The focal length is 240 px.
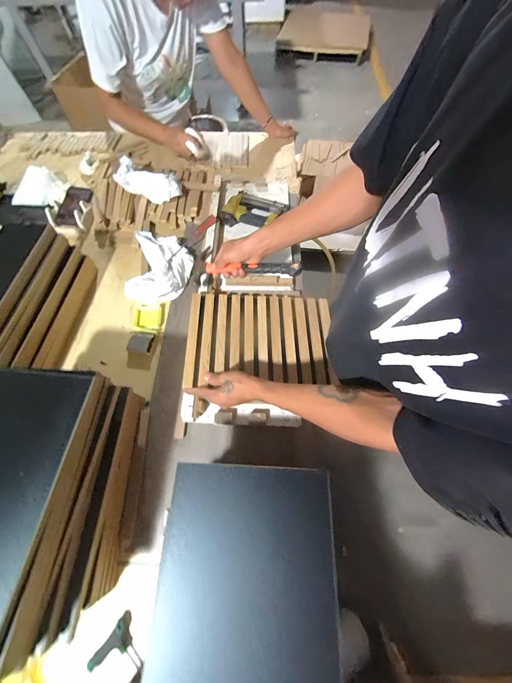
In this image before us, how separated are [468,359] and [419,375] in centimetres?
4.8

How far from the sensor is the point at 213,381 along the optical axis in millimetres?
483

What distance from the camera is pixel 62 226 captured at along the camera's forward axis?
0.76 meters

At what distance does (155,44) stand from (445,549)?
2.14 meters

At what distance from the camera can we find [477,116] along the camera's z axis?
162mm

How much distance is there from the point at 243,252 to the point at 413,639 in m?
1.56

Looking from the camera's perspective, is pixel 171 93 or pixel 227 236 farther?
pixel 171 93

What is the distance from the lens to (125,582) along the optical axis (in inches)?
16.64

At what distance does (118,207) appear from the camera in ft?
2.51

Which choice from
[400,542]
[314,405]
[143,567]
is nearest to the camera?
[314,405]

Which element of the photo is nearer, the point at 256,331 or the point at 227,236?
the point at 256,331

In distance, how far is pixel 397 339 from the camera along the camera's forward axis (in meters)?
0.23

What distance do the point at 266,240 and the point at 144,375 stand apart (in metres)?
0.42

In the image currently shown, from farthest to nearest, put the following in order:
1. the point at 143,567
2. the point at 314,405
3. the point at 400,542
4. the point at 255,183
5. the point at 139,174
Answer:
the point at 400,542
the point at 255,183
the point at 139,174
the point at 143,567
the point at 314,405

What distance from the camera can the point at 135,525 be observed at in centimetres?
44.5

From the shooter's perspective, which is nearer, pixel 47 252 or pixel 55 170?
pixel 47 252

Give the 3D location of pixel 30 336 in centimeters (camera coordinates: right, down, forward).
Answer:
(-49.9, -1.1, 52.4)

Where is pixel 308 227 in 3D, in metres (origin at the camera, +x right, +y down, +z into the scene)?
(0.097, -0.213, 0.442)

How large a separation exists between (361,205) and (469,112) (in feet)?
0.75

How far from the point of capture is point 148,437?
0.51m

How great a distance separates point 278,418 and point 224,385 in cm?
15.3

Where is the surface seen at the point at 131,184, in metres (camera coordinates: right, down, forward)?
(-0.392, -0.492, 0.743)

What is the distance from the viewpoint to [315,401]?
36.2cm
